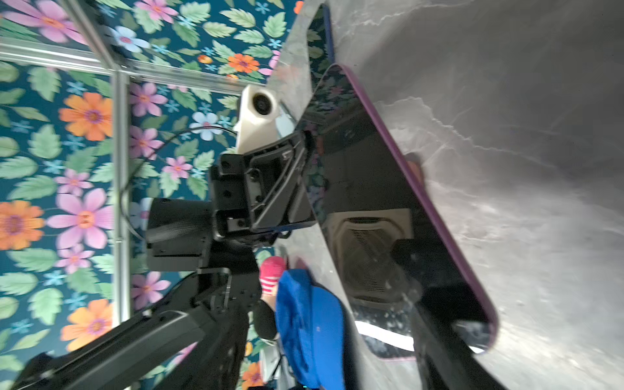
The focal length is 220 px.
Prompt: Along the gripper's pointing direction, how far is the fingertip plane from the purple-edged phone seen at (401, 266) (cm)?
Response: Roughly 1.4 centimetres ahead of the tips.

Prompt: Relative to the gripper's current aim, how far over and up or down is the purple-edged phone seen at (401, 266) (cm)?
Response: 3.7 centimetres to the right and 1.1 centimetres up should do it.

